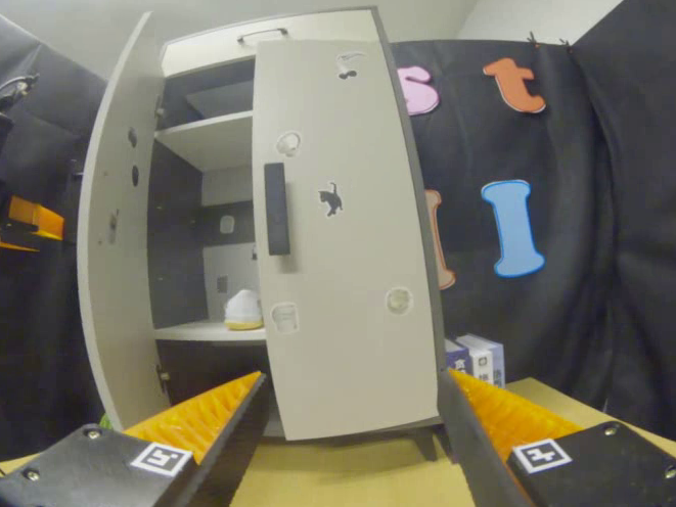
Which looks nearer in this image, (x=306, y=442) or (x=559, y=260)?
(x=306, y=442)

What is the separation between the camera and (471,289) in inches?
34.45

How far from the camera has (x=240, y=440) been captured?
10.3 cm

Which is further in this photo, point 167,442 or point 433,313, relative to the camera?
point 433,313

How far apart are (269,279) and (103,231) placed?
11.25 inches

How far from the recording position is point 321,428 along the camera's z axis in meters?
0.472

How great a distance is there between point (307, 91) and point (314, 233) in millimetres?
299

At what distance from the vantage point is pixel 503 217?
861mm

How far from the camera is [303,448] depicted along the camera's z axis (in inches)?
23.66

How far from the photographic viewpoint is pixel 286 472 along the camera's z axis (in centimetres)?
49.7

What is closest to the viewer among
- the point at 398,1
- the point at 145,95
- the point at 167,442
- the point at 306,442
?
the point at 167,442

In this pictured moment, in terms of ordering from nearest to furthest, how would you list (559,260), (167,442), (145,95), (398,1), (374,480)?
1. (167,442)
2. (374,480)
3. (145,95)
4. (559,260)
5. (398,1)

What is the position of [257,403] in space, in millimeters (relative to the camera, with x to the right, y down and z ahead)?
(-37, 76, 131)

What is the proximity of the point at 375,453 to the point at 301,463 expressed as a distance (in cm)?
15.2

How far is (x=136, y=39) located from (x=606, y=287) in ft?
4.937

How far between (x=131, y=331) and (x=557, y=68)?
1.514 meters

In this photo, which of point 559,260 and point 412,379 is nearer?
point 412,379

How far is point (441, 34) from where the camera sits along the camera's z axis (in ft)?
6.212

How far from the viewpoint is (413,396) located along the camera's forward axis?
47.4cm

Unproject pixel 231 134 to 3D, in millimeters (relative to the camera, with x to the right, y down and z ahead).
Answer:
(-239, -297, 660)

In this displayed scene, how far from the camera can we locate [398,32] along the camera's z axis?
1.880m

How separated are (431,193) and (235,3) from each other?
6.065 feet

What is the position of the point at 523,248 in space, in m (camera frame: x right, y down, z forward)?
(0.537, -0.010, 0.849)
